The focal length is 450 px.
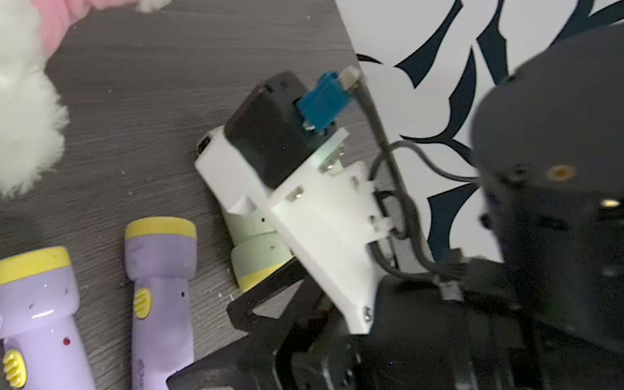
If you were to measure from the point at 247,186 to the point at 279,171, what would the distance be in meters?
0.013

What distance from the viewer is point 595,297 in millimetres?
120

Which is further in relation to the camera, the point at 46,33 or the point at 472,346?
the point at 46,33

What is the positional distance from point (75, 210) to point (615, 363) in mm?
258

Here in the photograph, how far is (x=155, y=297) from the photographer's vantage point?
246 millimetres

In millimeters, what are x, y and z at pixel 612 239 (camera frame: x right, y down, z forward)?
(60, 9, 108)

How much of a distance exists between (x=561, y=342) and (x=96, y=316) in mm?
224

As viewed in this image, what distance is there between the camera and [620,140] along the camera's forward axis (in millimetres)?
110

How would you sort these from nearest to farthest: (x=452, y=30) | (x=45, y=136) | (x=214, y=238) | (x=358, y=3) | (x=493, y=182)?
(x=493, y=182) → (x=45, y=136) → (x=214, y=238) → (x=452, y=30) → (x=358, y=3)

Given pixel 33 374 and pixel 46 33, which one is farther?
pixel 46 33

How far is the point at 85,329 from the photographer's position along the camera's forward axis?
0.776 feet

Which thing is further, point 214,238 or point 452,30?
point 452,30

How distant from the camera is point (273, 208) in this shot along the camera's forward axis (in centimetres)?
16.2

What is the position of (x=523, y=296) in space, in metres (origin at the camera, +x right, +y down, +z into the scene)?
(0.057, 0.028, 0.141)

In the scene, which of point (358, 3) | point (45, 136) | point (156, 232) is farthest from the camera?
point (358, 3)

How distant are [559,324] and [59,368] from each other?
0.193 meters

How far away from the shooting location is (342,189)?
187 mm

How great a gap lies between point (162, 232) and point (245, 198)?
0.106 meters

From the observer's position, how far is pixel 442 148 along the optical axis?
716 millimetres

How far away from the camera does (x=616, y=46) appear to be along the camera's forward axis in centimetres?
13.0

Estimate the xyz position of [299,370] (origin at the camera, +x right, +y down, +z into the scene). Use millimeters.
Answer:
(-5, 56, 152)

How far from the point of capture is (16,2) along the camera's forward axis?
0.553 ft
